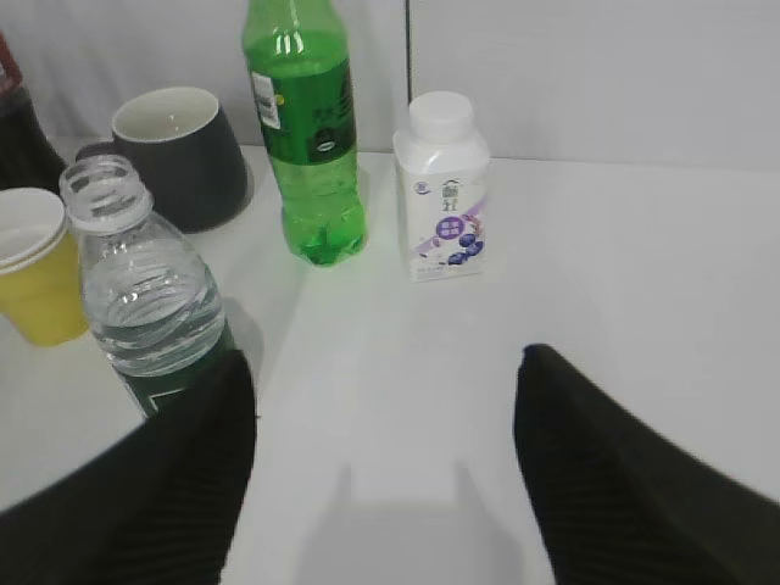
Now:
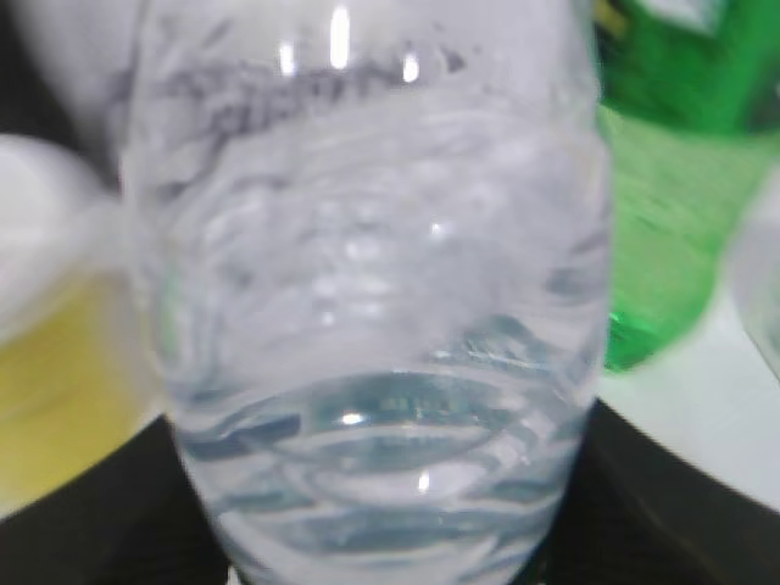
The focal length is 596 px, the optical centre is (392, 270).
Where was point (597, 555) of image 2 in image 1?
on the gripper
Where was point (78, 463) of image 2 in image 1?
[47, 320]
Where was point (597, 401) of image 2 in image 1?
on the gripper
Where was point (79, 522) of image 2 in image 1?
on the gripper
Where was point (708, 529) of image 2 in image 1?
on the gripper
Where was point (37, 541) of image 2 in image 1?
on the gripper
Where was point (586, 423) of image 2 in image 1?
on the gripper
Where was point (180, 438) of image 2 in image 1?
on the gripper
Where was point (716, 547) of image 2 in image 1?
on the gripper
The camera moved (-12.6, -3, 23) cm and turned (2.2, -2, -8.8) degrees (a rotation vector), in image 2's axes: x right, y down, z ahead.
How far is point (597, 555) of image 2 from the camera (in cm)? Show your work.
Match in image 1: it moves with the camera, so can't triangulate
Estimated depth ≈ 8.0 cm
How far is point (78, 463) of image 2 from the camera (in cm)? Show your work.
Match in image 1: (47, 320)
Lens distortion: small
With the camera's turn undone = (47, 320) rotated by (-2.2, 2, 8.8) degrees = (68, 291)
Shift in y = 291 - 463 = -172 px
Pixels from centre = 291 - 270 = 21 px
Depth = (focal length × move down - pixels from centre × move ahead) / shift = (596 × (-3) - 21 × 23) / (-172) = (-1788 - 483) / (-172) = -2271 / (-172) = 13.2 cm
